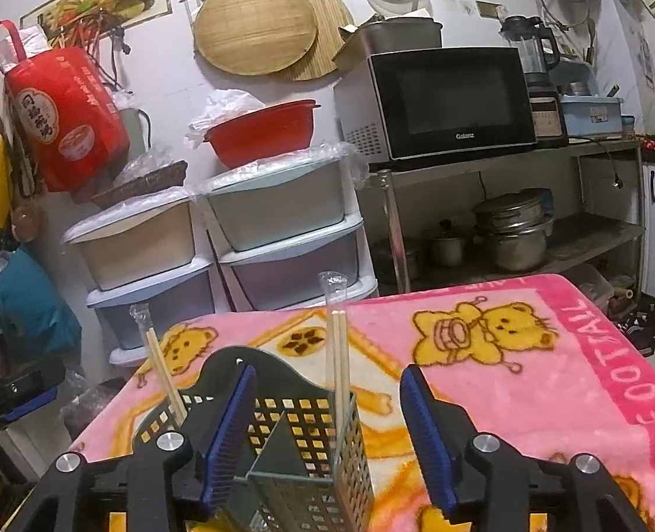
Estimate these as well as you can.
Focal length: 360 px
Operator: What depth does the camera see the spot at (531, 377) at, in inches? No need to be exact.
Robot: 14 inches or so.
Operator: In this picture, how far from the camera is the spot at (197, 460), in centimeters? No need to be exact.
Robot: Maybe 7 centimeters.
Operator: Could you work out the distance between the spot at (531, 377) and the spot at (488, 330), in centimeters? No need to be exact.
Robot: Roughly 13 centimeters.
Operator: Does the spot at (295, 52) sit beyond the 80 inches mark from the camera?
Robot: No.
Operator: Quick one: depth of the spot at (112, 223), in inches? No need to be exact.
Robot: Looks like 27 inches.
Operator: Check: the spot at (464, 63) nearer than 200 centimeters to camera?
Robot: Yes.
